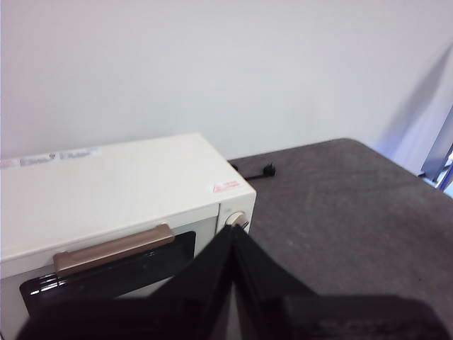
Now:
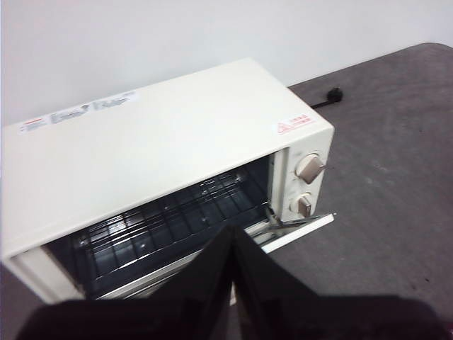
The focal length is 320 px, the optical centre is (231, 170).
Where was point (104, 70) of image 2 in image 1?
[70, 127]
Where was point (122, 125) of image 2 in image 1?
[83, 174]
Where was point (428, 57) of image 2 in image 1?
[345, 149]
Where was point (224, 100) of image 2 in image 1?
[173, 163]
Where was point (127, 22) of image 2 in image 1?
[99, 92]
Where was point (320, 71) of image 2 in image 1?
[260, 150]
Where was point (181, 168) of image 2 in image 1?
[130, 212]
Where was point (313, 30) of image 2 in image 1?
[254, 117]
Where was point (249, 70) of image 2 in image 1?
[197, 142]
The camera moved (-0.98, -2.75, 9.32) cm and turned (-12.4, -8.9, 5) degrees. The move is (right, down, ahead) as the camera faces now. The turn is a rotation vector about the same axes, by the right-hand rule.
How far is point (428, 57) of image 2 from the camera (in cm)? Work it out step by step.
Same point in image 1: (345, 149)
Lens distortion: small
Without the rotation = (345, 149) rotated by (12.4, 8.9, -5) degrees = (406, 59)
Parallax in x = 406 - 428 = -22 px
Pixels from centre = 406 - 231 = 175 px
Depth = (focal length * move right - pixels from centre * move ahead) / parallax = (320 * (-0.98) - 175 * 9.32) / (-22) = (-313.6 - 1631) / (-22) = -1944.6 / (-22) = 88.4 cm
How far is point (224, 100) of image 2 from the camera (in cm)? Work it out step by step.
Same point in image 1: (173, 163)
Lens distortion: small
Without the rotation = (173, 163) rotated by (12.4, 8.9, -5) degrees = (219, 96)
Parallax in x = 219 - 224 = -5 px, too small to triangulate
Estimated depth: about 42.2 cm
